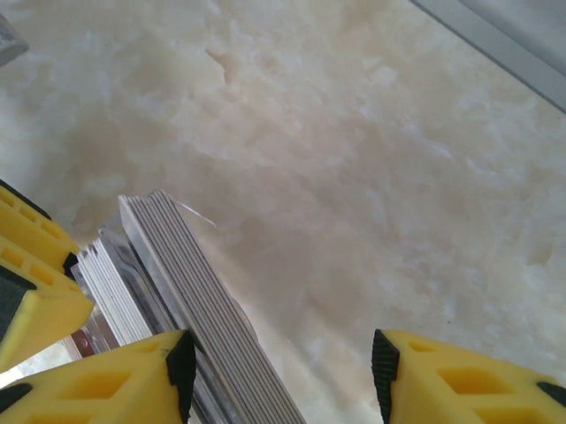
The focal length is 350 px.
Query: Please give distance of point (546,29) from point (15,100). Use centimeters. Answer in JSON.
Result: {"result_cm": 33.6}
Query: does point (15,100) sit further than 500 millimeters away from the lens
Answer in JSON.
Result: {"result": false}
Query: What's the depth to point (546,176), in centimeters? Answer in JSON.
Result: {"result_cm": 21.1}
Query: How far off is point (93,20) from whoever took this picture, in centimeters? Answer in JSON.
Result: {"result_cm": 22.5}
